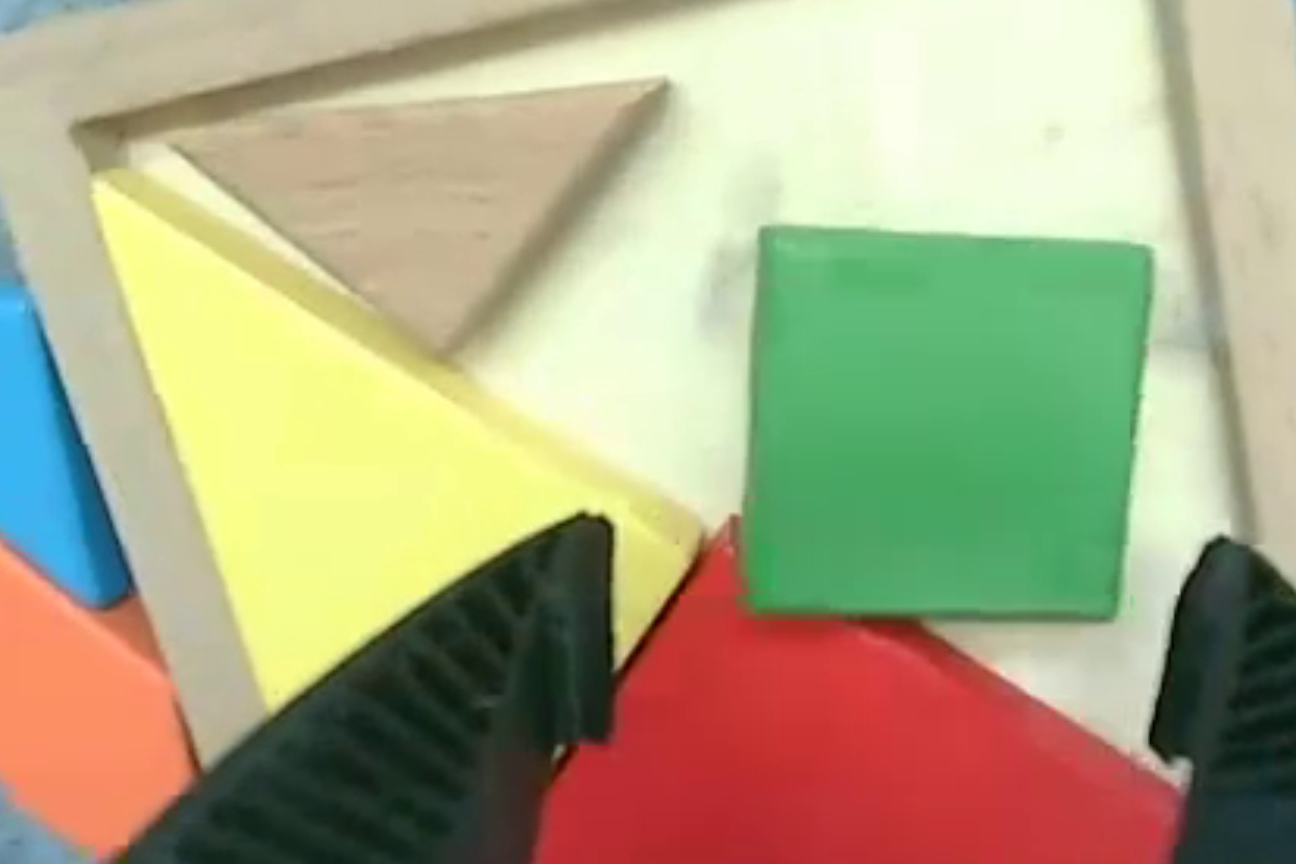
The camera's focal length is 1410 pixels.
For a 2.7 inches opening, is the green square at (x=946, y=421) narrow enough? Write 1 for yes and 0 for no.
1
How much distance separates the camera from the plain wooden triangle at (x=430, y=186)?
5.2 inches
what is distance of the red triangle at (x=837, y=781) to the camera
5.6 inches
